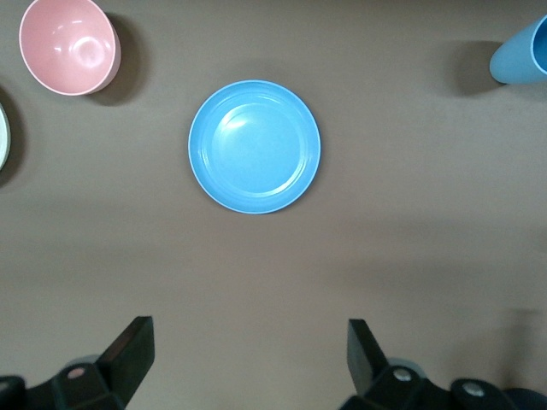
Q: Check whether the blue plate seen at (x=254, y=145) sits less than 30 centimeters away from the jaw tips. Write 1 for yes and 0 for no.
A: 0
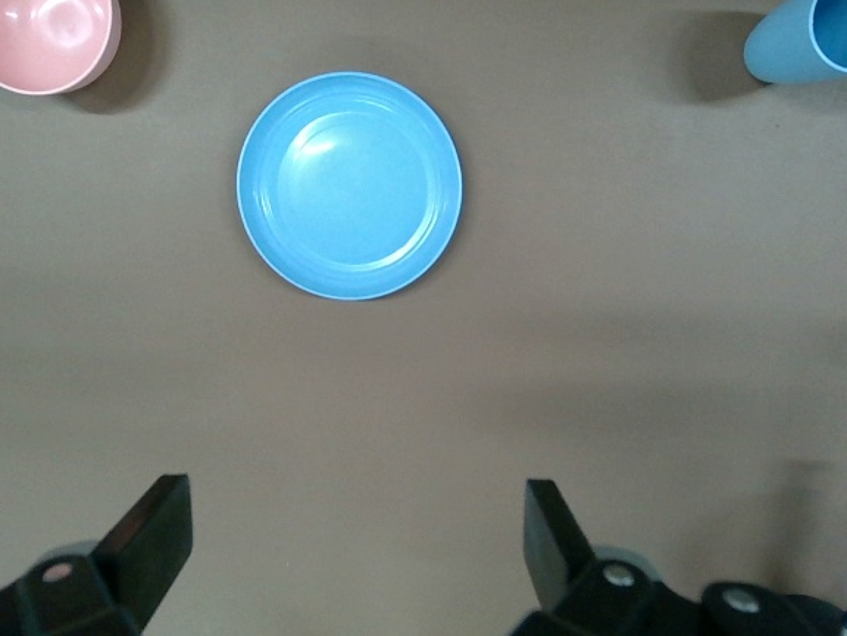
Q: Check whether the blue plate seen at (x=350, y=184) sits less than 20 centimeters away from the jaw tips. Write 1 for yes and 0 for no.
A: 0
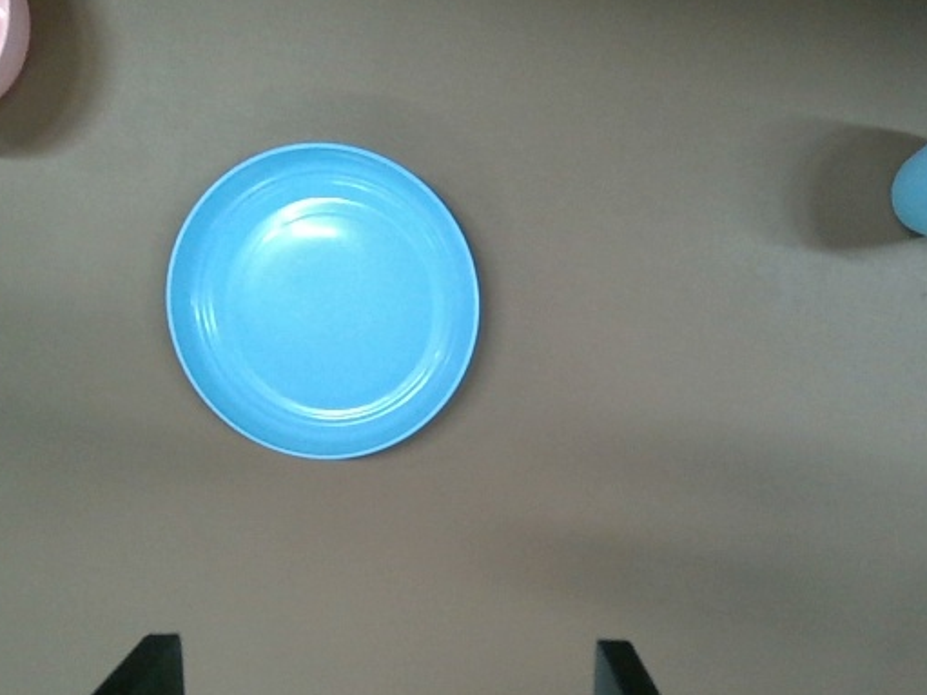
Q: Check whether the blue plate seen at (x=325, y=300) sits less than 15 centimeters away from the jaw tips. Write 1 for yes and 0 for no.
A: 0
